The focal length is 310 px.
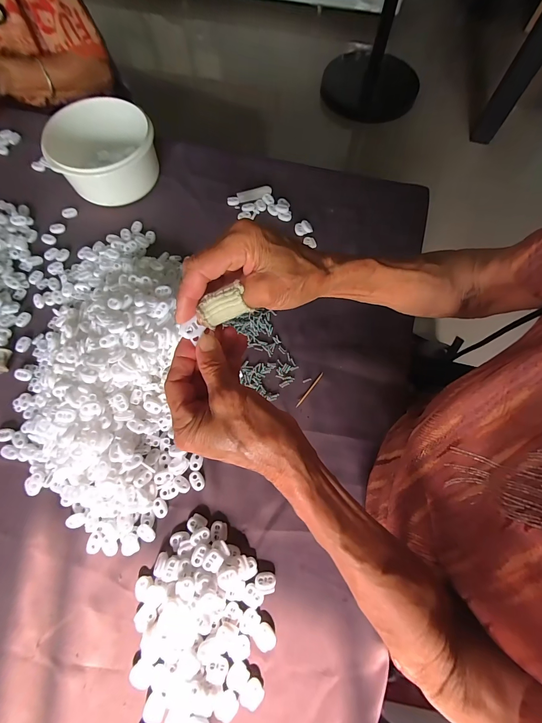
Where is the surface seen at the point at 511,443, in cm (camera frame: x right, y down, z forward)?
(18.8, 6.4, 24.2)

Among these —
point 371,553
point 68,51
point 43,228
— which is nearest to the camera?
point 371,553

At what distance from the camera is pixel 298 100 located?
5.931ft

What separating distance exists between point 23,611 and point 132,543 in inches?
4.79

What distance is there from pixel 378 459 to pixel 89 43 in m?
0.862

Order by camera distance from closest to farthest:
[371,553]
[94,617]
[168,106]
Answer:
[371,553]
[94,617]
[168,106]

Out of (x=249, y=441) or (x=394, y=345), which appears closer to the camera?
(x=249, y=441)

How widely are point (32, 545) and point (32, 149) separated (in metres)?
0.634

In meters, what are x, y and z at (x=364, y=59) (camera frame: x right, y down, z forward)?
(0.414, -1.333, 1.375)

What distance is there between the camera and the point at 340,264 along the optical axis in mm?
240

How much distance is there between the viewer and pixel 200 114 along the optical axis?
5.990 ft

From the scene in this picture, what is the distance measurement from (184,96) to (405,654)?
231.0cm

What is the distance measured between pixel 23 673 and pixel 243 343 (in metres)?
0.397

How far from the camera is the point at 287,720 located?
304mm

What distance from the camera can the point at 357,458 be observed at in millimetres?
391

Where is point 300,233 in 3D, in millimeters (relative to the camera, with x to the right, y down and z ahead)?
(48, -207, 502)

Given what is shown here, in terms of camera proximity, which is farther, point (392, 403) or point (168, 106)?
point (168, 106)

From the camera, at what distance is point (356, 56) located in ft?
4.513

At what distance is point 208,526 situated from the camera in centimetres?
35.8

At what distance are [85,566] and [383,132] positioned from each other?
166.3 cm

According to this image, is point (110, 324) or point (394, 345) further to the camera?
point (394, 345)

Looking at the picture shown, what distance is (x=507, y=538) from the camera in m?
0.208

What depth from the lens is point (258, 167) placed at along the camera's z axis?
0.538 metres
